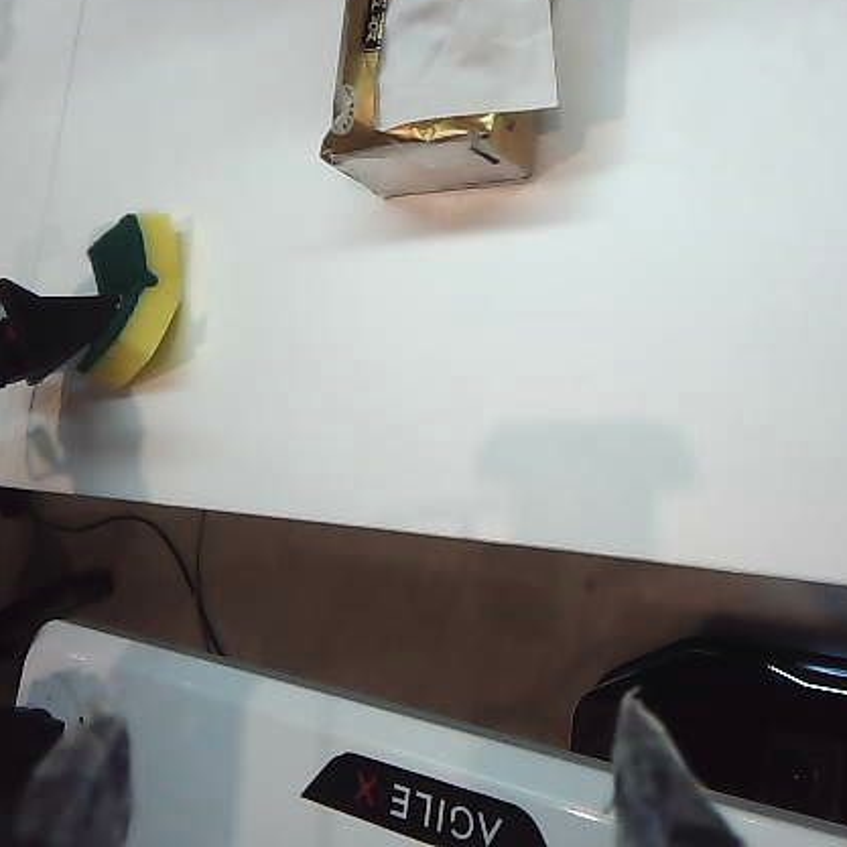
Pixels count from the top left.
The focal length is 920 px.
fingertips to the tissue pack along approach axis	348mm.
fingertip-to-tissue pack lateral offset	12mm to the right.
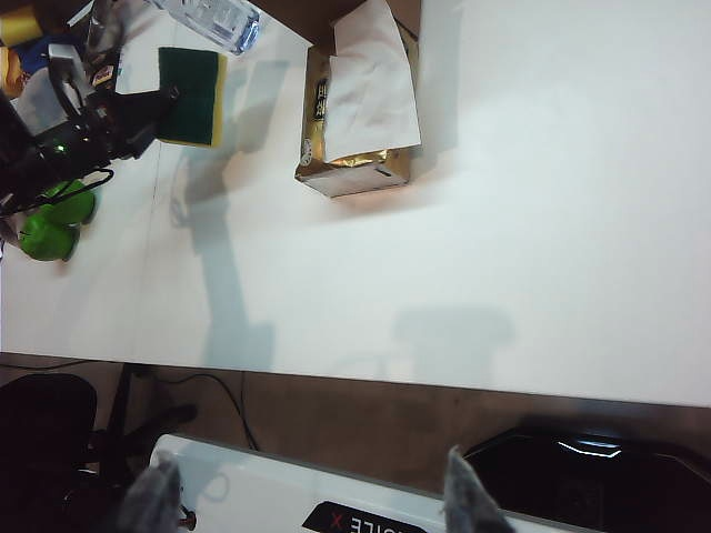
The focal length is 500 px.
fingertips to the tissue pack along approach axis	359mm.
